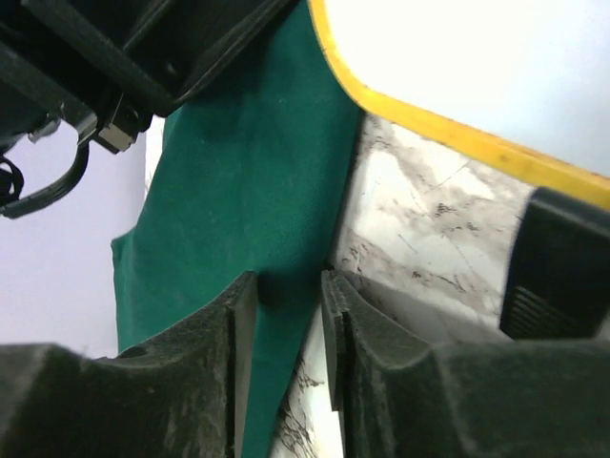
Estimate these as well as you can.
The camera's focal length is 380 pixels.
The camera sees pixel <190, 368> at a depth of 6.1 cm.
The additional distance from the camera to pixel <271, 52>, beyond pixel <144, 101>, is 2.1 cm.
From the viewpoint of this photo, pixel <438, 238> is 10.9 cm away.
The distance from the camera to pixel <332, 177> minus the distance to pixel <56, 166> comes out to -41.5 cm.
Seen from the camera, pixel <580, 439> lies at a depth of 2.9 cm.
